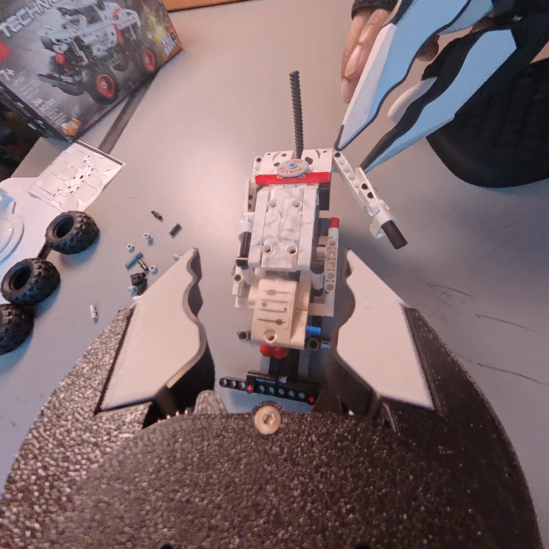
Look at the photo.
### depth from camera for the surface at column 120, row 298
26 cm.

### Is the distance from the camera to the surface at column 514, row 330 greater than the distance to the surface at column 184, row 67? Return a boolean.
False

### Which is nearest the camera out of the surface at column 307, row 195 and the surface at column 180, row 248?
The surface at column 307, row 195.

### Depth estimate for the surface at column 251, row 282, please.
16 cm.

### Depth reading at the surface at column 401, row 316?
9 cm.

